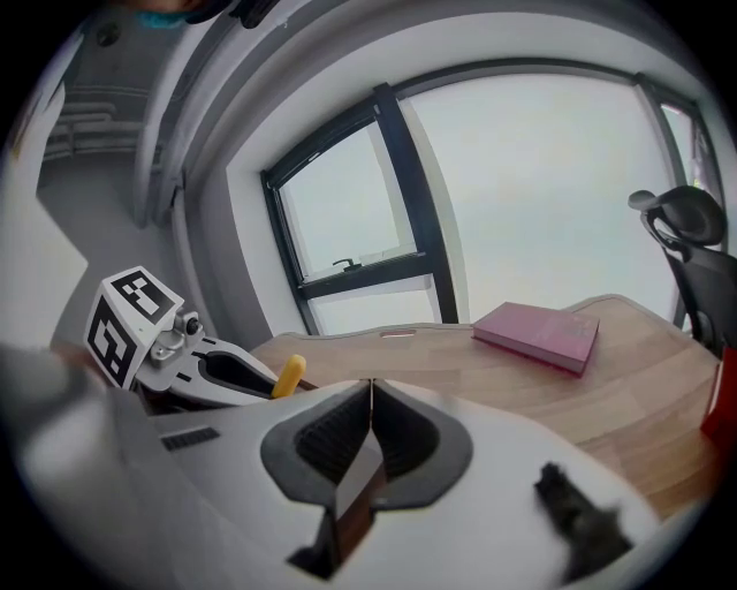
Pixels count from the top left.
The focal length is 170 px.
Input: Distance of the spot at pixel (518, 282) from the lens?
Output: Roughly 0.66 metres.
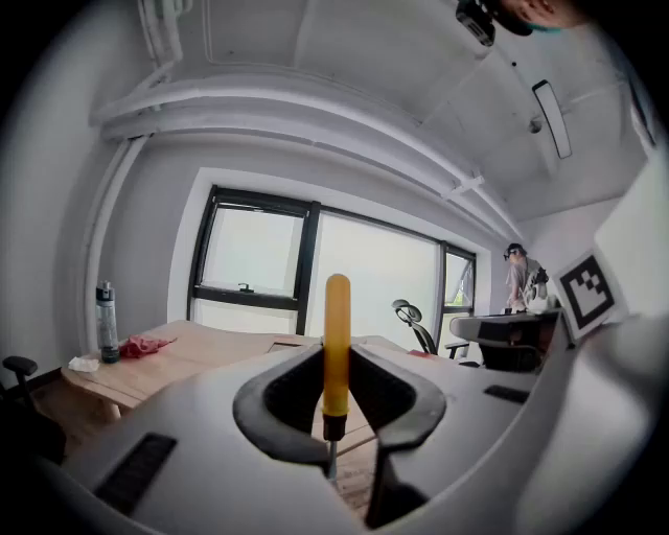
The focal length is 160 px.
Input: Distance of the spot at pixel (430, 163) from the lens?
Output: Roughly 1.00 metres.
